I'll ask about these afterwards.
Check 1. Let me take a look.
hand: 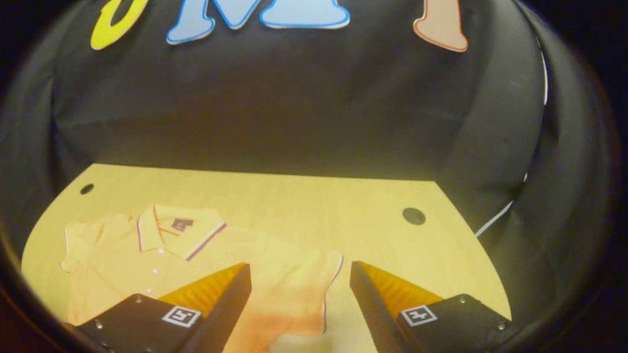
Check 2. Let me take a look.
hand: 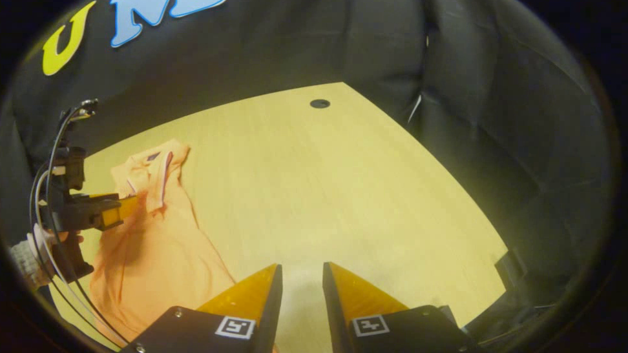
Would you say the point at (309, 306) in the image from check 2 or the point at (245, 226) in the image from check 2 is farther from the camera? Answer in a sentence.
Depth comparison of the point at (309, 306) in the image from check 2 and the point at (245, 226) in the image from check 2: the farther is the point at (245, 226) in the image from check 2.
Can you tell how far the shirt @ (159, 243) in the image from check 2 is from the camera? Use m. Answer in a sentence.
Seen from the camera, the shirt @ (159, 243) in the image from check 2 lies at a depth of 0.24 m.
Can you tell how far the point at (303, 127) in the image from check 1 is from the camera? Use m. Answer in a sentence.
The point at (303, 127) in the image from check 1 has a depth from the camera of 0.44 m.
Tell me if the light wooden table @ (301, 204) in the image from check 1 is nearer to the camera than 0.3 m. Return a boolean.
False
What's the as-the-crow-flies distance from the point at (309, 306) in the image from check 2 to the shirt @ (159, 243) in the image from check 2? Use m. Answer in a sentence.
Between the point at (309, 306) in the image from check 2 and the shirt @ (159, 243) in the image from check 2, the distance is 0.25 m.
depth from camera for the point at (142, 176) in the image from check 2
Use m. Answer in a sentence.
The estimated depth of the point at (142, 176) in the image from check 2 from the camera is 0.35 m.
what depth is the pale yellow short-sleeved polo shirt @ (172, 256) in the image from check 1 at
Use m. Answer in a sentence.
By my estimate, the pale yellow short-sleeved polo shirt @ (172, 256) in the image from check 1 is 0.24 m from the camera.
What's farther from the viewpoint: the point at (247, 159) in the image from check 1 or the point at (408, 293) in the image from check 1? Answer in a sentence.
Comparing the point at (247, 159) in the image from check 1 with the point at (408, 293) in the image from check 1, the object at greater depth is the point at (247, 159) in the image from check 1.
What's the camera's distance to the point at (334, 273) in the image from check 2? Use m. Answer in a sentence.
Looking through the camera, the point at (334, 273) in the image from check 2 is about 0.13 m away.
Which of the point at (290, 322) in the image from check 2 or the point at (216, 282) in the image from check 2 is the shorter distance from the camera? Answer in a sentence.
Between the point at (290, 322) in the image from check 2 and the point at (216, 282) in the image from check 2, the one that comes first in depth is the point at (290, 322) in the image from check 2.
